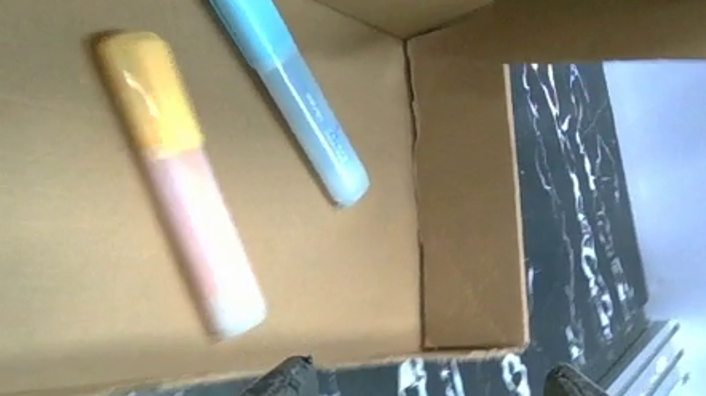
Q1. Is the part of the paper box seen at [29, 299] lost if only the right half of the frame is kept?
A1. yes

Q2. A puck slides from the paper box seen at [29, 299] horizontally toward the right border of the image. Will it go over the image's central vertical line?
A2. yes

